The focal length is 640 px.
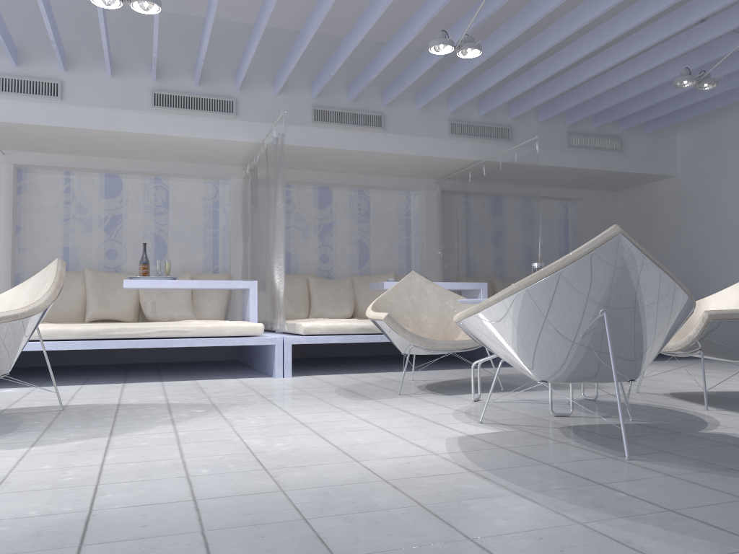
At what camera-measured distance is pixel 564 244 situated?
8.19 meters

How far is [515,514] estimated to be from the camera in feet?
4.90

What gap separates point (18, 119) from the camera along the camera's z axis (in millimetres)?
5091

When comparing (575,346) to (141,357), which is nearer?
(575,346)

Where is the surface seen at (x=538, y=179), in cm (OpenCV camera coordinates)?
(145, -84, 551)

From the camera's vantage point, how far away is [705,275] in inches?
273

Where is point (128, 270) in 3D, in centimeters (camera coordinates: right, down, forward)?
(-242, -6, 643)

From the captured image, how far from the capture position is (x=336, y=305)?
262 inches

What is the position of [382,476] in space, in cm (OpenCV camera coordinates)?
(4, 58, 185)

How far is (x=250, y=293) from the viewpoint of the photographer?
5409 millimetres

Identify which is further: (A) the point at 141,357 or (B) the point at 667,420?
(A) the point at 141,357

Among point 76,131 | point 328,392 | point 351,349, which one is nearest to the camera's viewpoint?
point 328,392

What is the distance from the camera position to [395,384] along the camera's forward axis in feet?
13.7

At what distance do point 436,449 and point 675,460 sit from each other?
29.9 inches

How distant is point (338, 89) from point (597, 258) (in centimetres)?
438

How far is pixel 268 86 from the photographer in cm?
578

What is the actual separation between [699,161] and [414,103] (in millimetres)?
3306

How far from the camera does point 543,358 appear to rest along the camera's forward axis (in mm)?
2318

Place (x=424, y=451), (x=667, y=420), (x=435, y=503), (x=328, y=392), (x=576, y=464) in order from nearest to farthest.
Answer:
1. (x=435, y=503)
2. (x=576, y=464)
3. (x=424, y=451)
4. (x=667, y=420)
5. (x=328, y=392)

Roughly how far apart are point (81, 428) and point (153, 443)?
20.5 inches

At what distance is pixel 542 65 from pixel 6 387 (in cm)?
480

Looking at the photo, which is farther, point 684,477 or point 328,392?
point 328,392

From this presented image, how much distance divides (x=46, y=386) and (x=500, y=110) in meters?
4.86
